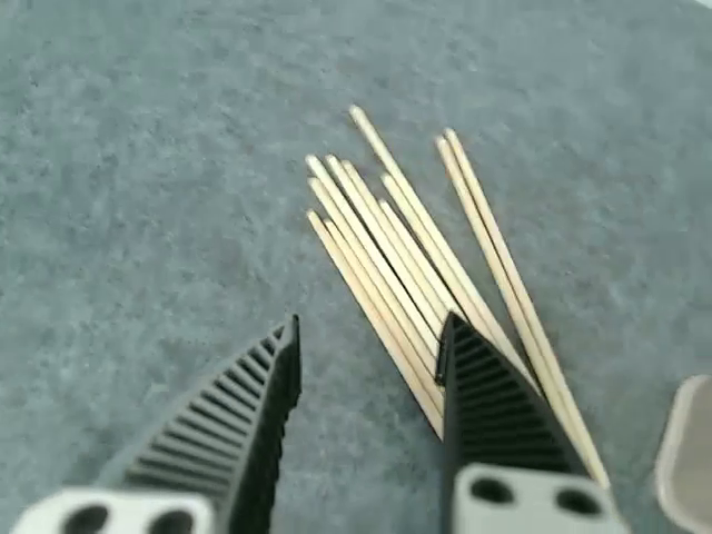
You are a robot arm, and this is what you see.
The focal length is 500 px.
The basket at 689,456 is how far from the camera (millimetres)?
about 212 millimetres
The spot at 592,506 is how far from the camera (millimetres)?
about 73 millimetres
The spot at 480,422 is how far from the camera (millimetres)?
about 93 millimetres
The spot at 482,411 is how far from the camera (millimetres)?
about 96 millimetres
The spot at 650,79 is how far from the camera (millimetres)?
about 311 millimetres
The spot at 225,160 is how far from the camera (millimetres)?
about 257 millimetres
